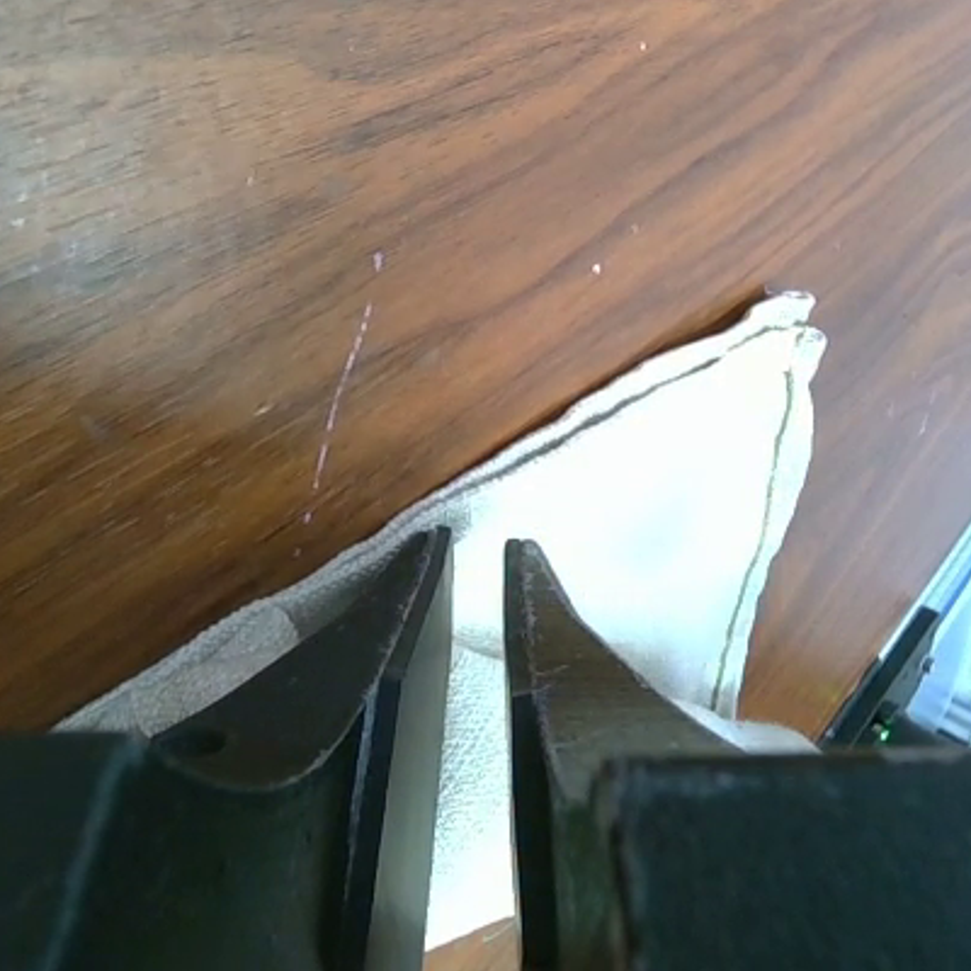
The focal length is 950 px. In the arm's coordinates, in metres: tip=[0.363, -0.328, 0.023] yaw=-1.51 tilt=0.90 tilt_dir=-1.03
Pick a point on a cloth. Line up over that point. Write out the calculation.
Cloth: at (654, 493)
Going straight down, the gripper lands at: (455, 543)
Offset right in the picture ≈ 0.065 m
Offset up in the picture ≈ -0.023 m (as if seen from straight overhead; perspective puts the point's pixel above the landing spot)
Picture right, in the arm's axes = (cos(yaw), sin(yaw)) = (cos(-1.51), sin(-1.51)) = (0.061, -0.998)
Picture up, in the arm's axes = (-sin(yaw), cos(yaw)) = (0.998, 0.061)
Move = offset right · picture right + offset up · picture up = 0.065 · (0.061, -0.998) + (-0.023) · (0.998, 0.061) = (-0.019, -0.066) m
Target = tip + move = (0.363, -0.328) + (-0.019, -0.066) = (0.344, -0.394) m
Length of the move = √((-0.019)² + (-0.066)²) = 0.069 m
Already lined up (within 0.02 m)? 0.069 ≥ 0.02, so no
